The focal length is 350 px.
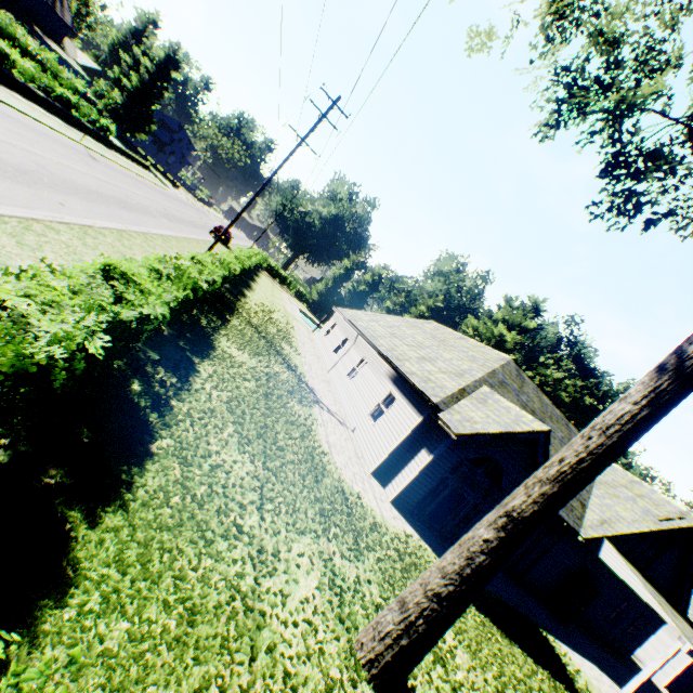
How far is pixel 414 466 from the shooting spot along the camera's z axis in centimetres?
1191

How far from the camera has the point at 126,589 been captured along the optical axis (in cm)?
364

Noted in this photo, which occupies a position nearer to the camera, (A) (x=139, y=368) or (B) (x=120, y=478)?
(B) (x=120, y=478)

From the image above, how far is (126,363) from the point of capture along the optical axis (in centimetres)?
684

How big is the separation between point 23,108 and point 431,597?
1113 inches

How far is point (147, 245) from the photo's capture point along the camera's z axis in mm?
14906

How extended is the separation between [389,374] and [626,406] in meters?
11.8

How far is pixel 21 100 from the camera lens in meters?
20.1

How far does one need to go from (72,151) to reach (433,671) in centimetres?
2759

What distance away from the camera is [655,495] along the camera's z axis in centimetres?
1817

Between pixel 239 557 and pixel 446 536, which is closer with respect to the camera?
pixel 239 557

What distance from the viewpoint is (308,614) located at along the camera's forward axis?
17.0 ft

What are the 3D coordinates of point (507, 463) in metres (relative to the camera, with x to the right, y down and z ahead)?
(5.65, 4.13, 12.18)

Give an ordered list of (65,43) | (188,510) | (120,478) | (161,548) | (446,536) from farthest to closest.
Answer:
(65,43)
(446,536)
(188,510)
(120,478)
(161,548)

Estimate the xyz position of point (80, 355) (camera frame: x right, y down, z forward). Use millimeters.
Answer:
(-2642, 91, 3443)

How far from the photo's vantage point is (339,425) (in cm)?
1472

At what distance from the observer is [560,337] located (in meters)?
71.4

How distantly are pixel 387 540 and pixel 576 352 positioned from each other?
80411 millimetres

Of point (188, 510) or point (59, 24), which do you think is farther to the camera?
point (59, 24)

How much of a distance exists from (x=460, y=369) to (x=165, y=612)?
14211 millimetres

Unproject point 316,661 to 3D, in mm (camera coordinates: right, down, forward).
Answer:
(-392, 4142, 4562)

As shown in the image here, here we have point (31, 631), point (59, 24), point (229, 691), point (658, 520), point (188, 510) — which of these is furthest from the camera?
point (59, 24)

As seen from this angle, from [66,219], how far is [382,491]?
531 inches
